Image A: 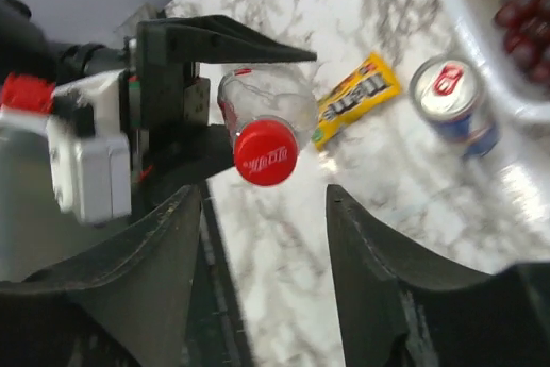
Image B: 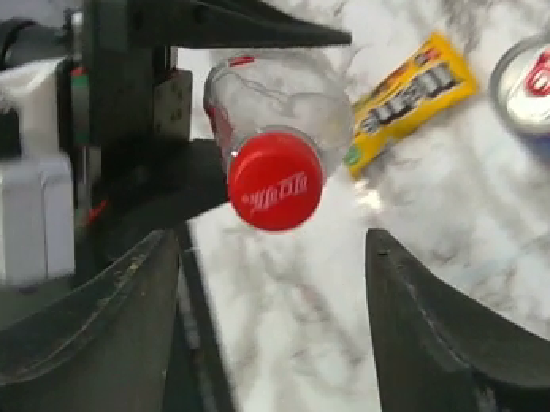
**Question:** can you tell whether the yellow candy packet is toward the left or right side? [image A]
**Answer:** right

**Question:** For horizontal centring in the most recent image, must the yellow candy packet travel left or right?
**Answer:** left

